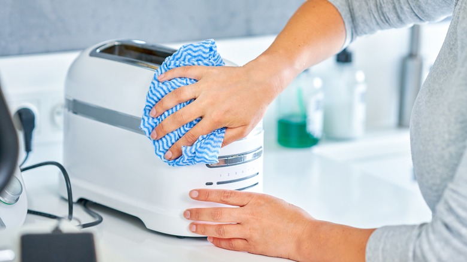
Length of the cord plug at (27, 126)? Measure in feet.
Answer:
0.2 feet
Give me a length estimate for the white soap dispenser bottle at (345, 99). Measure in feet.
Answer:
0.5 feet
Tell me which of the cord plug at (27, 126) and the microfiber cleaning cloth at (163, 88) sits nearer to the lens.
Answer:
The microfiber cleaning cloth
What depth does the camera see the white soap dispenser bottle at (345, 99) at? Measure in feet.
Answer:
5.6 feet
